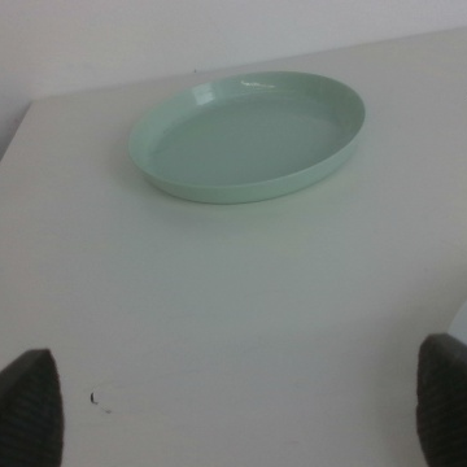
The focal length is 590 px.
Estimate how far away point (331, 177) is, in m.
0.431
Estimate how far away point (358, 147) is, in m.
0.459
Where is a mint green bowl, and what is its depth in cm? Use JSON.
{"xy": [253, 134], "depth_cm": 50.0}
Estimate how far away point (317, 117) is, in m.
0.501
